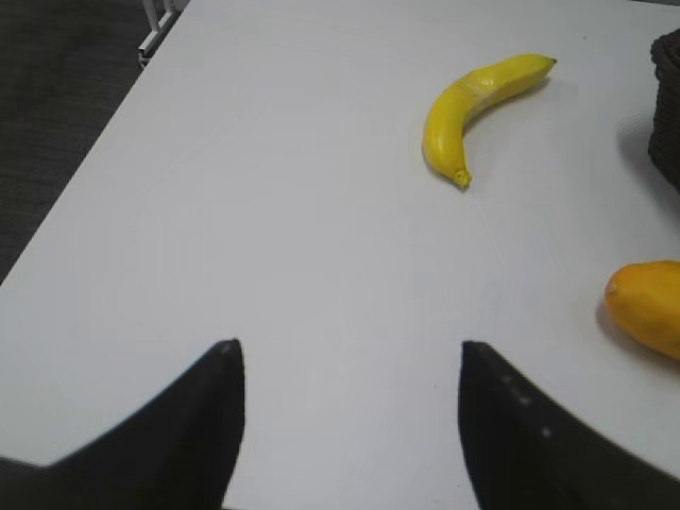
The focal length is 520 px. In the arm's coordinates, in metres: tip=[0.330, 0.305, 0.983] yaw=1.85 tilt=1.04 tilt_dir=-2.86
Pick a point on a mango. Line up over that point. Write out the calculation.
Mango: pixel (647, 308)
Going straight down, the gripper lands: below the image
Gap right in the image ≈ 0.184 m
Gap up in the image ≈ 0.121 m
Image right, in the arm's axes = (cos(yaw), sin(yaw)) = (cos(1.85), sin(1.85)) = (-0.276, 0.961)
Image up, in the arm's axes = (-sin(yaw), cos(yaw)) = (-0.961, -0.276)
Move = gap right * image right + gap up * image up = 0.184 * (-0.276, 0.961) + 0.121 * (-0.961, -0.276) = (-0.167, 0.143) m
New position = tip + move = (0.330, 0.305) + (-0.167, 0.143) = (0.163, 0.448) m
Distance to move = sqrt((-0.167)^2 + 0.143^2) = 0.220 m
Already lined up (within 0.02 m)? 0.220 >= 0.02, so no
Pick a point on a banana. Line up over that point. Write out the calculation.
Banana: pixel (478, 102)
Going straight down, the gripper lands: below the image
Gap right in the image ≈ 0.118 m
Gap up in the image ≈ 0.338 m
Image right, in the arm's axes = (cos(yaw), sin(yaw)) = (cos(1.85), sin(1.85)) = (-0.276, 0.961)
Image up, in the arm's axes = (-sin(yaw), cos(yaw)) = (-0.961, -0.276)
Move = gap right * image right + gap up * image up = 0.118 * (-0.276, 0.961) + 0.338 * (-0.961, -0.276) = (-0.357, 0.020) m
New position = tip + move = (0.330, 0.305) + (-0.357, 0.020) = (-0.027, 0.325) m
Distance to move = sqrt((-0.357)^2 + 0.020^2) = 0.358 m
Already lined up (within 0.02 m)? 0.358 >= 0.02, so no
